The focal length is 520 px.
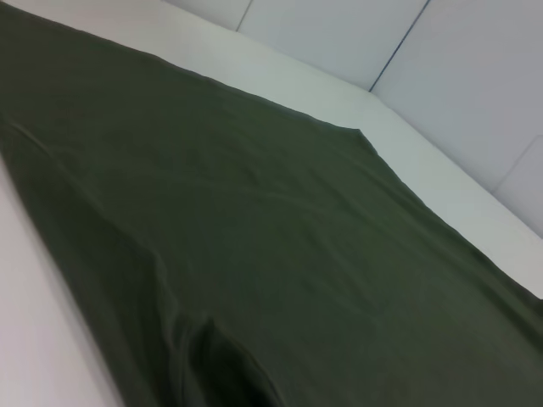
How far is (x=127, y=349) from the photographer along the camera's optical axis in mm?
231

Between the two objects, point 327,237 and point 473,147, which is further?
point 473,147

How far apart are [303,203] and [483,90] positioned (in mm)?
693

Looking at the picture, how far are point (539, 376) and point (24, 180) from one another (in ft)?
1.308

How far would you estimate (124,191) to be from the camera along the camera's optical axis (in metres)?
0.337

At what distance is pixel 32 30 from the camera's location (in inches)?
18.74

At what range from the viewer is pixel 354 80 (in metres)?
1.163

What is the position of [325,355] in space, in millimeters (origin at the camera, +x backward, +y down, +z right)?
(-299, 86, 34)

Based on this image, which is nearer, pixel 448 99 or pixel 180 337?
pixel 180 337

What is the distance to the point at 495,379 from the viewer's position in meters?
0.376

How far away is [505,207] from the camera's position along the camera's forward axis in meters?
0.917

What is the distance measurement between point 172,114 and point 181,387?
1.012ft

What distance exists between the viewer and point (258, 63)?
0.849 metres

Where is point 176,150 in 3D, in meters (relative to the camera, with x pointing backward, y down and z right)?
(-0.427, -0.047, -0.074)

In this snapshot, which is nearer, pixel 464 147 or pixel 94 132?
pixel 94 132

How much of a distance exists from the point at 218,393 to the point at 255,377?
2.6cm

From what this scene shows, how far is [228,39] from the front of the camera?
881 millimetres

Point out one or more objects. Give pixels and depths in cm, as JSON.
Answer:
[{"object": "shirt", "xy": [280, 238], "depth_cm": 39.1}]
